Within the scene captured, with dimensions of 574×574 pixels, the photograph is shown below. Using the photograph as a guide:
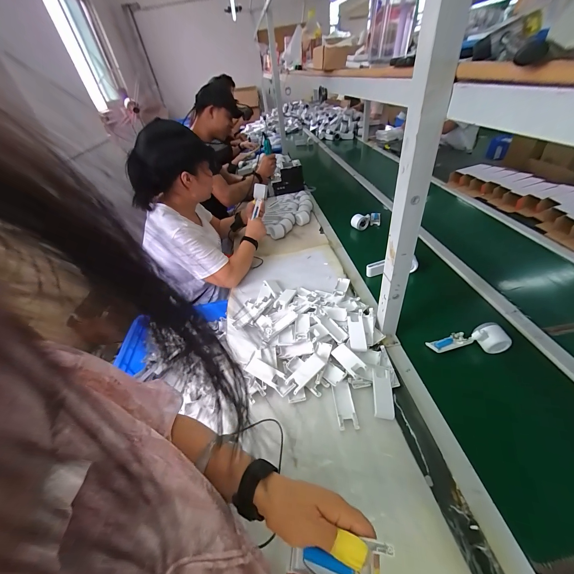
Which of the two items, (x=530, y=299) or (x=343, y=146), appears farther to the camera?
(x=343, y=146)

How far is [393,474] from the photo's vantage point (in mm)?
451

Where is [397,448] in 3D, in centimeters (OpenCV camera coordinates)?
(20.6, 30.1, 47.7)

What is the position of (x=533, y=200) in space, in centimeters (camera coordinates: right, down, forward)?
(99.8, -34.9, 103.7)

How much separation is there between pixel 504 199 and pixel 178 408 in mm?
1444

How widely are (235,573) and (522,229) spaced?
4.293 ft

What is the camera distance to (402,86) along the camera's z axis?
469mm

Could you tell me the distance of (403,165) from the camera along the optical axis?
42.4cm

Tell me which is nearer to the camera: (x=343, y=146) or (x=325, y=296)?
(x=325, y=296)

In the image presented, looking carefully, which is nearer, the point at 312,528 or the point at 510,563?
the point at 312,528

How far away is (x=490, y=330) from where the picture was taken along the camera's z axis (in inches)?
23.45

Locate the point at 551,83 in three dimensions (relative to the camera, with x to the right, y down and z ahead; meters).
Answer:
(0.250, -0.192, 0.242)

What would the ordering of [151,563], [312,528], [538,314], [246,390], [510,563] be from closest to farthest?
[151,563]
[312,528]
[510,563]
[246,390]
[538,314]

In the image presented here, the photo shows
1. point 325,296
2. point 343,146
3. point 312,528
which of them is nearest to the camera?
point 312,528

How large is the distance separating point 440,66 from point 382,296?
41.1 cm

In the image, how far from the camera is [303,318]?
68.7cm

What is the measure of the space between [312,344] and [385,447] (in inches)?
10.08

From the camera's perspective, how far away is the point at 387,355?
61.8cm

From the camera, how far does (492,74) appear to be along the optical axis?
29.6 centimetres

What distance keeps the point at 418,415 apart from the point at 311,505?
0.359 m

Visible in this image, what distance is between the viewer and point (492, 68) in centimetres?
29.0

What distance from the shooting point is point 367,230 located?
1.095m

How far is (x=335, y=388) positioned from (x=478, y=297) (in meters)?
0.504
